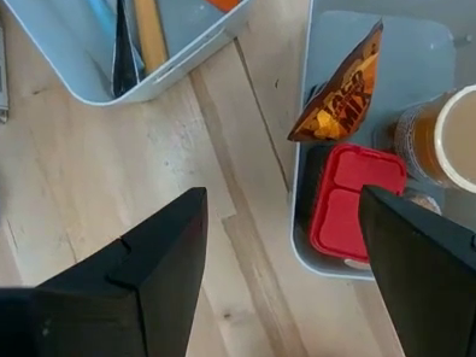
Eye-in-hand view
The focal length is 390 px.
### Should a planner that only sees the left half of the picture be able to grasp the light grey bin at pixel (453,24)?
no

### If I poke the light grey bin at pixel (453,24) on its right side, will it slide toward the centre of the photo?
yes

